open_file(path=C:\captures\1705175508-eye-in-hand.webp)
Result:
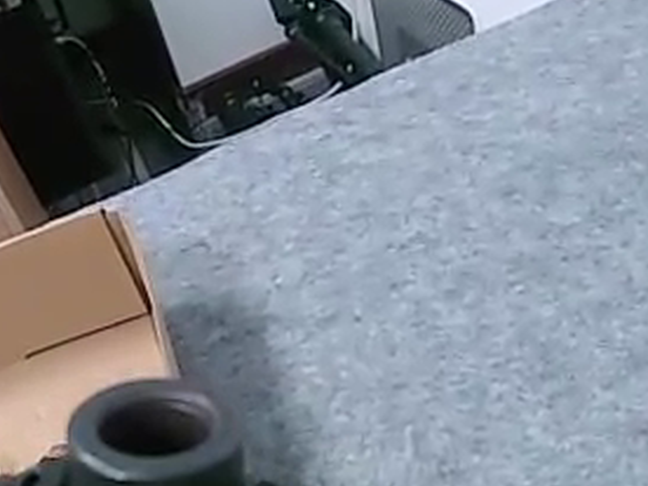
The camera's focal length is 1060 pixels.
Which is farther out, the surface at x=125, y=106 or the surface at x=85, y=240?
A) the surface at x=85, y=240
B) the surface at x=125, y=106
B
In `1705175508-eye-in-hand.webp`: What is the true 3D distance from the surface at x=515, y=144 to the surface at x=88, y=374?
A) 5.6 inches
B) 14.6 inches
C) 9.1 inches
C
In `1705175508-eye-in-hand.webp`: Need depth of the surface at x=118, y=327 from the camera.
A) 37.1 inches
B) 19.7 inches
B
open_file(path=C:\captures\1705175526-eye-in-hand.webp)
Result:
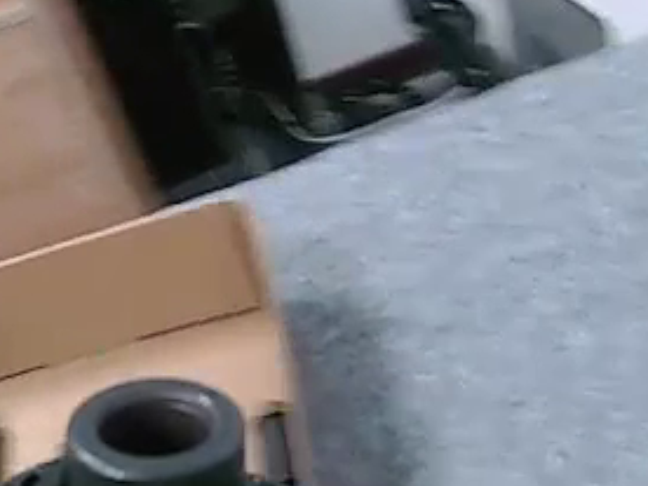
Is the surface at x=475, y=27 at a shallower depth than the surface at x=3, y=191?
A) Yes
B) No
B
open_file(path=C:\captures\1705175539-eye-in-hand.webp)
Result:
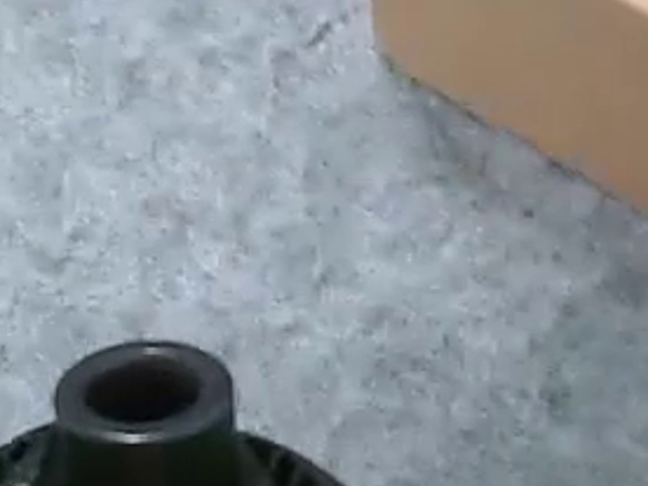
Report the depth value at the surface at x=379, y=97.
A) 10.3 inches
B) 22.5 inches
A
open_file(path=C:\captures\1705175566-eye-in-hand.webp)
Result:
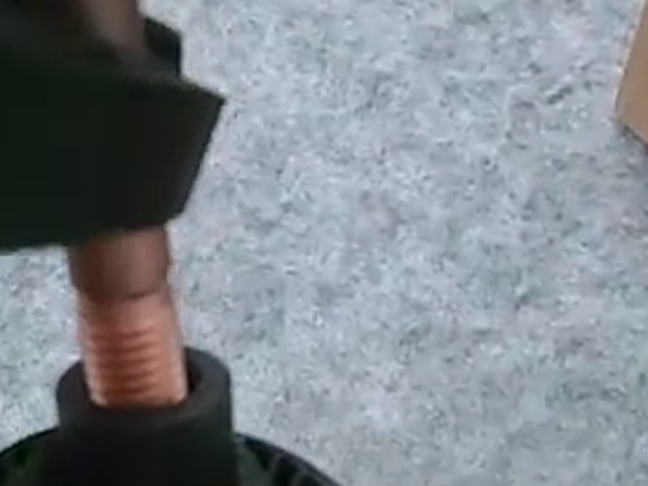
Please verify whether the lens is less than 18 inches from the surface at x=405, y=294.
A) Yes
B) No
A
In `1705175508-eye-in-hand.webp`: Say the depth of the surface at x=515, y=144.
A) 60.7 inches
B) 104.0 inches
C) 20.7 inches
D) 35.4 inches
C
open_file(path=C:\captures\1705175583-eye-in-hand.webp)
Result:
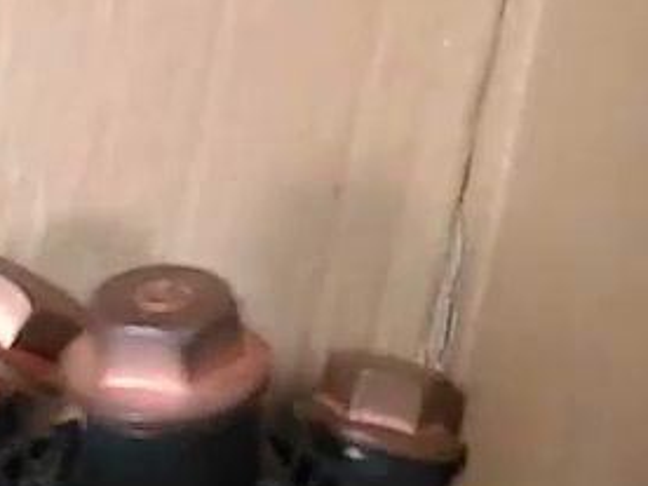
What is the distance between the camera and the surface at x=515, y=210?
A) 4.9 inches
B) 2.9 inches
A
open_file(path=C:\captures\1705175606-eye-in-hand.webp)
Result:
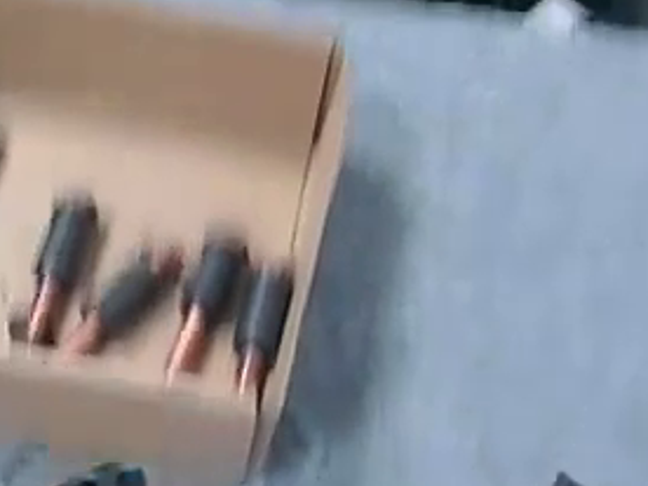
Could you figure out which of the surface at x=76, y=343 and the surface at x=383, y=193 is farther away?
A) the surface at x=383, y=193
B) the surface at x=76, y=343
A
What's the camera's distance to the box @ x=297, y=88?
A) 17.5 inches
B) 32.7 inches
A
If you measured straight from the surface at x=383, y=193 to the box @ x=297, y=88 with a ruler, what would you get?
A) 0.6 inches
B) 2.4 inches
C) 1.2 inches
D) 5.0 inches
B
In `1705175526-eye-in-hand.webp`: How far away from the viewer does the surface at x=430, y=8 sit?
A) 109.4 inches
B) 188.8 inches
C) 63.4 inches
C
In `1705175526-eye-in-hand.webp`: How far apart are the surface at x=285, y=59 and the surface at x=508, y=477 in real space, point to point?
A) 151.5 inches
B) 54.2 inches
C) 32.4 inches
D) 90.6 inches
B
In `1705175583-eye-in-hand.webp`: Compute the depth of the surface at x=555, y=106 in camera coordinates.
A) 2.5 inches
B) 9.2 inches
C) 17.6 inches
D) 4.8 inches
D
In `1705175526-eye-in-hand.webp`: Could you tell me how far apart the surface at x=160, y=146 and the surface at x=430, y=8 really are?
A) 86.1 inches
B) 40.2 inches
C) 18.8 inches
C
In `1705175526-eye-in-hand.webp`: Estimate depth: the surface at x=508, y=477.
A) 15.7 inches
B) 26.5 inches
A
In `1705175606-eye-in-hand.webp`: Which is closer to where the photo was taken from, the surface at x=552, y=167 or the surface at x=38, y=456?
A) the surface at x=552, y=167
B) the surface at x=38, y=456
B
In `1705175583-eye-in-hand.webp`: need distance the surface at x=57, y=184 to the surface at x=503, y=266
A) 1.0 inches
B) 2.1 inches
B
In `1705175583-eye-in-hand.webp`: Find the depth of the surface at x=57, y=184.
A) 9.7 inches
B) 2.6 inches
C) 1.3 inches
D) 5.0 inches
D
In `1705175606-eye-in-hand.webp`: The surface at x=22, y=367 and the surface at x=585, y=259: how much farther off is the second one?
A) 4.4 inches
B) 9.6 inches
A
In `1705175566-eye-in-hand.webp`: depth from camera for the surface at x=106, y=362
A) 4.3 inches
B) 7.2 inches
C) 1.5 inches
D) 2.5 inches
A
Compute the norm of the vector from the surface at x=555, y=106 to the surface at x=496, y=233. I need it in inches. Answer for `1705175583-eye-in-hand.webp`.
0.6 inches
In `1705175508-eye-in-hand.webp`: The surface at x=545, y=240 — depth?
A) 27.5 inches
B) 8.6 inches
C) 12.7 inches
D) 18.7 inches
D
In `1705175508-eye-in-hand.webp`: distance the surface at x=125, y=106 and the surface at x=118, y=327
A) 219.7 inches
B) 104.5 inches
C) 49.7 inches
C
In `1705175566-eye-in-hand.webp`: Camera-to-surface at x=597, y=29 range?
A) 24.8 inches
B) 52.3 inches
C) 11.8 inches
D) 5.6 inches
C
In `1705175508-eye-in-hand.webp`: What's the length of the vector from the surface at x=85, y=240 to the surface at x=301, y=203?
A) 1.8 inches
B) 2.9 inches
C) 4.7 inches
C
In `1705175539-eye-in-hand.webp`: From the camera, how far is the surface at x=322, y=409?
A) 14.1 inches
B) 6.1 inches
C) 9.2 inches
C
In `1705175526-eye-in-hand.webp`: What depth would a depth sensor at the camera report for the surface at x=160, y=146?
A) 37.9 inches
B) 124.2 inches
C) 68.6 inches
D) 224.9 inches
C
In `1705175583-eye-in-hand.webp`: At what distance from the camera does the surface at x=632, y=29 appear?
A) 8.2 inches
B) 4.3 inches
B
